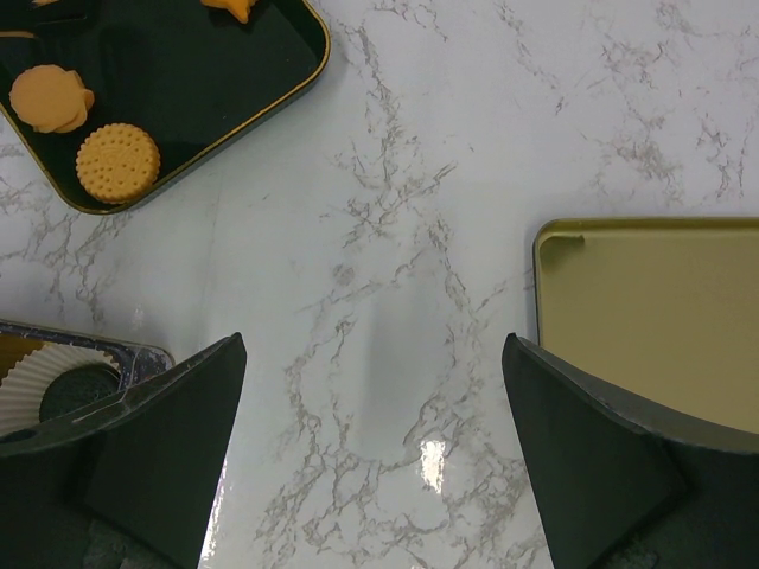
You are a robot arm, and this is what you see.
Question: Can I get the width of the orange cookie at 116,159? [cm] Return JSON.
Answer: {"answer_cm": 4.7}

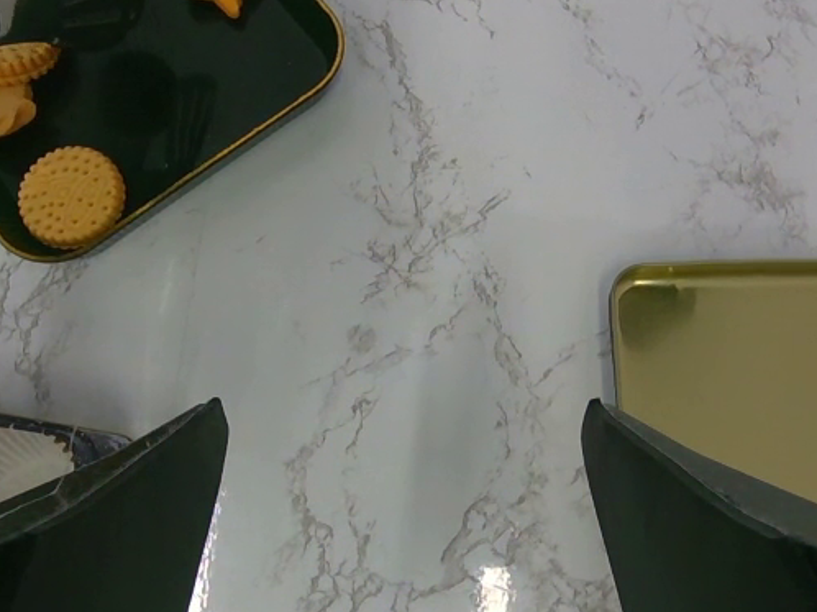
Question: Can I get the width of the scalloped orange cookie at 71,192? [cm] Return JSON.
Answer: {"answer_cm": 4.8}

